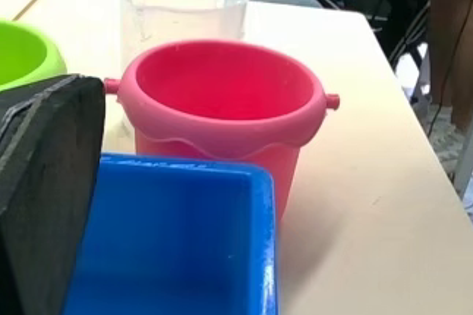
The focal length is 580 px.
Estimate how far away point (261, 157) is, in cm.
28.3
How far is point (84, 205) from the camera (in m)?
0.09
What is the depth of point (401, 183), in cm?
40.6
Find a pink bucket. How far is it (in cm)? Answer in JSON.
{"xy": [207, 100], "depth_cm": 36.5}
